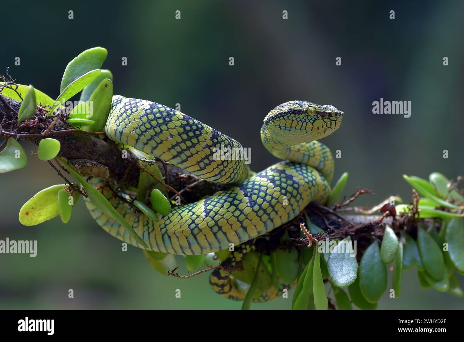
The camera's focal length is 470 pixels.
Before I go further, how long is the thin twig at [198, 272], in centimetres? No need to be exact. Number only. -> 4
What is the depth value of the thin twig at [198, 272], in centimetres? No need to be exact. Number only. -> 25
